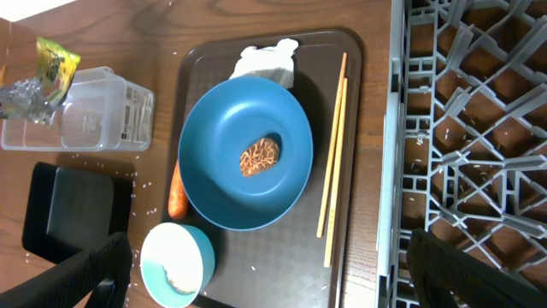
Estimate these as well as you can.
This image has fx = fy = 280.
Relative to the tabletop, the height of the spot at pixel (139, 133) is 1.1 in.
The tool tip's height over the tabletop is 10.6 in.
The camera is 14.1 in above the tabletop.
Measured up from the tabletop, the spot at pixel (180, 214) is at 0.7 in.
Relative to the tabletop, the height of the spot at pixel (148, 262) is 1.5 in.
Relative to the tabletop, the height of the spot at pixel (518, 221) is 0.9 in.
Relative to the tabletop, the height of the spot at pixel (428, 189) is 0.6 in.
